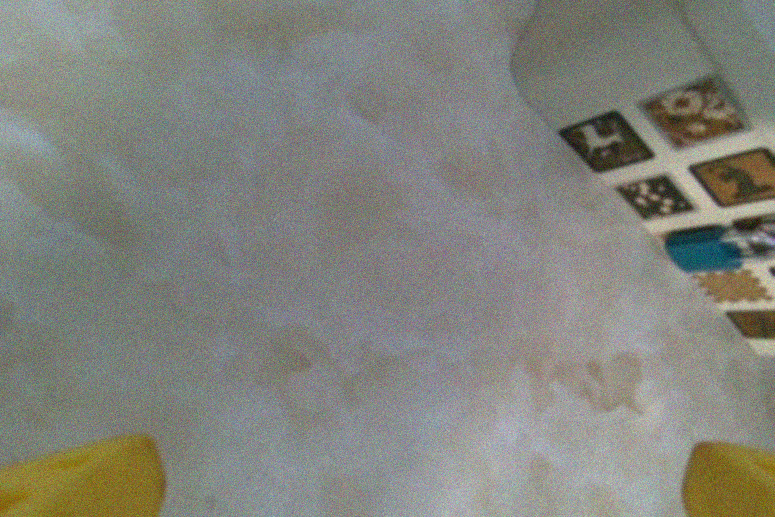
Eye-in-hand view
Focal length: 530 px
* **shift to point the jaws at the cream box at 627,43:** Right by 6.4 cm, then up by 6.5 cm
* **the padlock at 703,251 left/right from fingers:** Right by 12.4 cm
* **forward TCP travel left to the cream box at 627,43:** 11.1 cm
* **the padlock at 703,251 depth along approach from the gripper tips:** 14.3 cm
